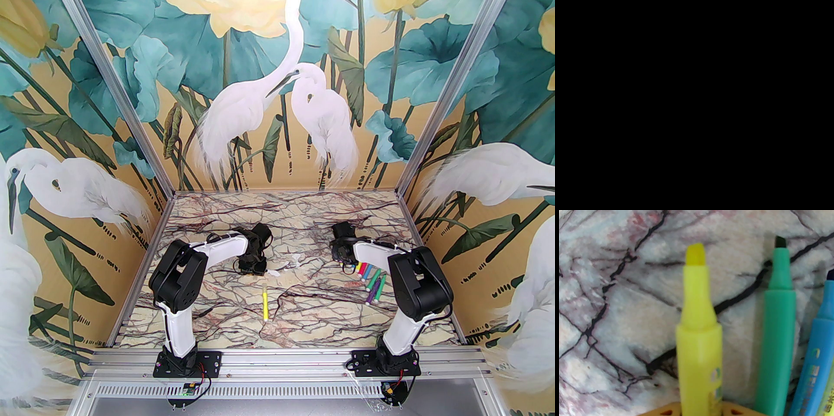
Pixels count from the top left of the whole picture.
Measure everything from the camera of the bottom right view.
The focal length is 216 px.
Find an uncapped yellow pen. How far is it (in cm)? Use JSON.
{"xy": [697, 327], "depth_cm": 6.7}
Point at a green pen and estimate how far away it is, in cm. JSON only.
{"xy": [778, 320], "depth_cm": 8.5}
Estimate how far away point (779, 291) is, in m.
0.087
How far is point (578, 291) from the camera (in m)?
0.099
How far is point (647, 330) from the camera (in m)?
0.098
